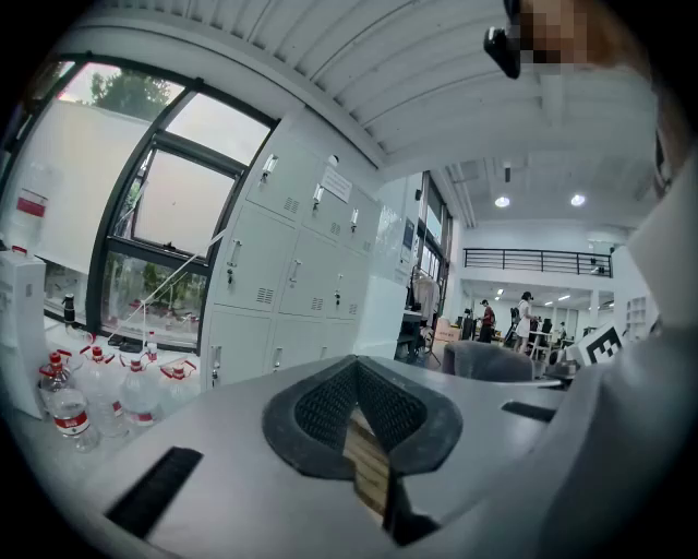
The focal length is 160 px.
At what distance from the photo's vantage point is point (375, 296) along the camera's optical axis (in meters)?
1.201

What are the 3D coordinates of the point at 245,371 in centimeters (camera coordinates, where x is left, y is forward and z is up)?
(49.0, 62.9, -43.6)

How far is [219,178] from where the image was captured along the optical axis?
39.55 inches

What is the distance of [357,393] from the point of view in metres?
0.096

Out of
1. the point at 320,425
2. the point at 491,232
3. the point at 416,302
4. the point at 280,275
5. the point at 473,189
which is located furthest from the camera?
the point at 491,232

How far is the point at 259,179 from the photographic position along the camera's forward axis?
61.8cm

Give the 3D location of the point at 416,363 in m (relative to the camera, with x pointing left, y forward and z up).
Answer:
(-0.864, 1.977, -1.137)

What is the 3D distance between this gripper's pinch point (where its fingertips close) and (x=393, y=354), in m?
1.420

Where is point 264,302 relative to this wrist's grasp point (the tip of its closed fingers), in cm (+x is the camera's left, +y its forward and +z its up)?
(40.1, 58.2, -6.0)

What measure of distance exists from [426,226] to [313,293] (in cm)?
368.0

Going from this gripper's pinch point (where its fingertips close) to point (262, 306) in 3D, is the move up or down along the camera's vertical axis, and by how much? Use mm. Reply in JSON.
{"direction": "down", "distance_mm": 74}

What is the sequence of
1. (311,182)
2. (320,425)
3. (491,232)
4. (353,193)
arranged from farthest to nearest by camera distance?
(491,232)
(353,193)
(311,182)
(320,425)

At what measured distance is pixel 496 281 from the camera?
4589 mm

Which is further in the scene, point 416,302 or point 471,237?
point 471,237

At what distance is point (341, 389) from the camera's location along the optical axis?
0.085m

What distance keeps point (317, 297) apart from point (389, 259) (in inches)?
35.25

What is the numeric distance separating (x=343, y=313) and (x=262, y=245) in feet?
2.018

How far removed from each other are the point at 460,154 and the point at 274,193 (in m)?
1.726

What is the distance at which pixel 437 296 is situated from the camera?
2.707m

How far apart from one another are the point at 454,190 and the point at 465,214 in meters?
1.329

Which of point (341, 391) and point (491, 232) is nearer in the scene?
point (341, 391)

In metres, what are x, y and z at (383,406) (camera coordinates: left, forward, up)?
(-0.018, 0.076, -0.071)

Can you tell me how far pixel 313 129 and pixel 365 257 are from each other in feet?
4.370

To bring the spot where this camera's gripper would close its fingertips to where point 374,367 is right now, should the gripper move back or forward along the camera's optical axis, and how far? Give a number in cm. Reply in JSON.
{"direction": "back", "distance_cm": 1.9}

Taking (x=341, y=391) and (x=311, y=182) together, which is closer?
(x=341, y=391)

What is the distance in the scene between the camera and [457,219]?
208.21 inches

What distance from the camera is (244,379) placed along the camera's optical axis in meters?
0.623
